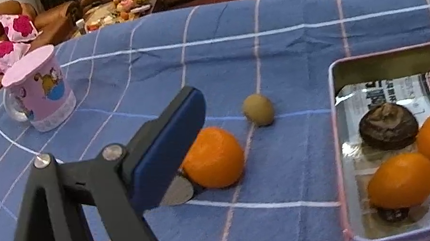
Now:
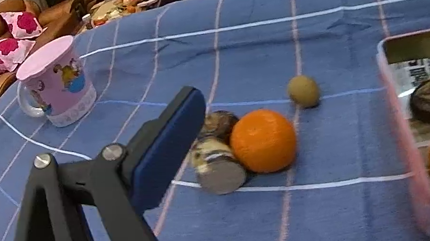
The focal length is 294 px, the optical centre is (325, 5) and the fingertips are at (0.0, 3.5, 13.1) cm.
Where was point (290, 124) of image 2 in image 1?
[239, 142]
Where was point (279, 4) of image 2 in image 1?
[243, 20]
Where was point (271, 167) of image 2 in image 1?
[217, 183]
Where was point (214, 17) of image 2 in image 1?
[182, 32]
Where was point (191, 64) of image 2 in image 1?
[160, 77]
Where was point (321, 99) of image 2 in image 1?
[275, 118]
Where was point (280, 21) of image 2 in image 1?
[243, 38]
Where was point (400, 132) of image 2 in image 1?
[337, 160]
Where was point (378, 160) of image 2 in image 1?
[321, 184]
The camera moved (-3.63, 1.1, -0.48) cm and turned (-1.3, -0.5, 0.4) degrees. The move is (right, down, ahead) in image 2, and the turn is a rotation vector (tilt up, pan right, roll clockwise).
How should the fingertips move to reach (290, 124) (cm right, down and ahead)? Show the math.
In image 1: (239, 142)
Lens distortion: too large to triangulate
Depth: about 19.0 cm
Right of the camera: about -2.4 cm
Down from the camera: about 8.2 cm
From the fingertips = (right, down, depth) - fingertips = (-2.4, 8.2, 19.0) - (0.0, 3.5, 13.1) = (-2.4, 4.7, 5.9) cm
Is that point where the fingertips would close? no
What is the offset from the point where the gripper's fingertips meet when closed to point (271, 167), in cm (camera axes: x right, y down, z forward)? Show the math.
In image 1: (217, 183)
Lens distortion: too large to triangulate
Depth: about 17.3 cm
Right of the camera: about -3.7 cm
Down from the camera: about 10.9 cm
From the fingertips = (right, down, depth) - fingertips = (-3.7, 10.9, 17.3) - (0.0, 3.5, 13.1) = (-3.7, 7.4, 4.2) cm
Is that point where the fingertips would close? no
